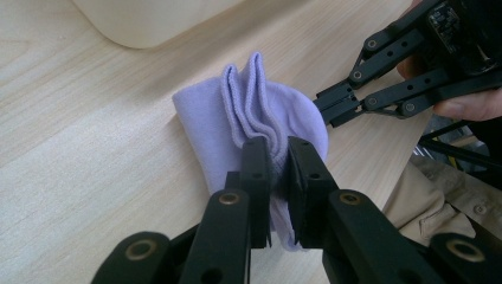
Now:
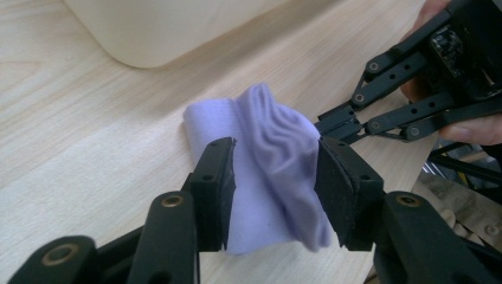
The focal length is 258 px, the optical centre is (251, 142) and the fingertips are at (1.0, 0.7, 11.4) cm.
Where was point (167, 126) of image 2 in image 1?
[163, 107]
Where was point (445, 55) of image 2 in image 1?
[442, 31]
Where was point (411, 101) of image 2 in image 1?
[407, 77]
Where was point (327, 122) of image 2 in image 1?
[325, 99]
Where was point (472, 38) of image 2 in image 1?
[469, 12]
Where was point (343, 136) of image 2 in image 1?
[341, 113]
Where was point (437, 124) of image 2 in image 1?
[432, 100]
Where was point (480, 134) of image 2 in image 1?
[472, 109]
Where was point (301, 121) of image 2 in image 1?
[300, 99]
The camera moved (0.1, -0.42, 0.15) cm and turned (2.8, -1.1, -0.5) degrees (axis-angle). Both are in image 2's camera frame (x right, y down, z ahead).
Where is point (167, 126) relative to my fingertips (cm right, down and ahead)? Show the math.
Same point in image 1: (163, 107)
Lens distortion: small
Corrected for the turn = (163, 107) rotated by (-2.8, 1.1, 0.5) degrees = (169, 119)
Disparity in y = 119 − 126 = -7 px, too small to triangulate
Depth ≈ 15.8 cm
Right of the camera = (x − centre x) × depth / focal length = (167 − 251) × 15.8 / 258 = -5.1 cm
Down from the camera = (y − centre y) × depth / focal length = (126 − 142) × 15.8 / 258 = -1.0 cm
From the fingertips = (right, down, depth) − fingertips = (-5.1, -1.0, 15.8) − (1.0, 0.7, 11.4) = (-6.1, -1.7, 4.4) cm
Between the fingers? no
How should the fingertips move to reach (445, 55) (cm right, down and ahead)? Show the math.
Same point in image 1: (442, 31)
Lens distortion: small
Corrected for the turn = (442, 31) rotated by (-2.8, 1.1, 0.5) degrees = (447, 46)
Disparity in y = 46 − 55 = -9 px, too small to triangulate
Depth ≈ 15.4 cm
Right of the camera ≈ 11.8 cm
Down from the camera ≈ -5.3 cm
From the fingertips = (right, down, depth) − fingertips = (11.8, -5.3, 15.4) − (1.0, 0.7, 11.4) = (10.8, -6.0, 4.0) cm
Between the fingers? no
